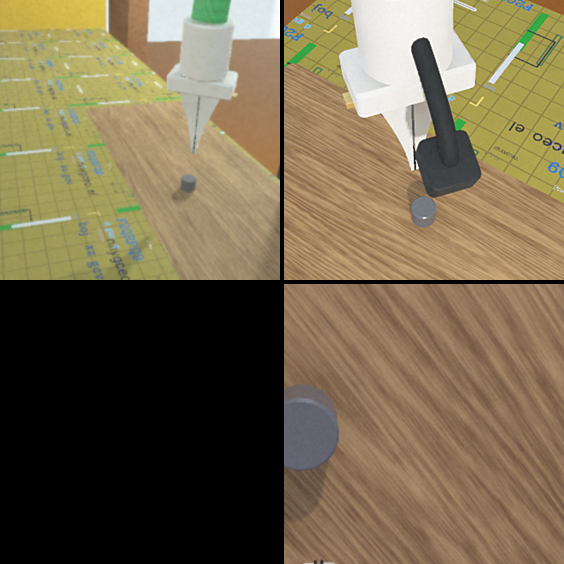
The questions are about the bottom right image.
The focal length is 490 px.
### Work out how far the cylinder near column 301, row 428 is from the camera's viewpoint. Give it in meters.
0.158

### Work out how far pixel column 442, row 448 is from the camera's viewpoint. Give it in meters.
0.194

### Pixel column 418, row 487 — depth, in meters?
0.197

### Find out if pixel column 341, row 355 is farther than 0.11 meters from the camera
yes

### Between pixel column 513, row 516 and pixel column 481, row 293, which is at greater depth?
pixel column 513, row 516

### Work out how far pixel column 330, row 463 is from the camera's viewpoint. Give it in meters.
0.187

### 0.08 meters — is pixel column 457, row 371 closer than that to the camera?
no

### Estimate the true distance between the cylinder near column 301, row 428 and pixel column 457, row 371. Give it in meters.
0.062

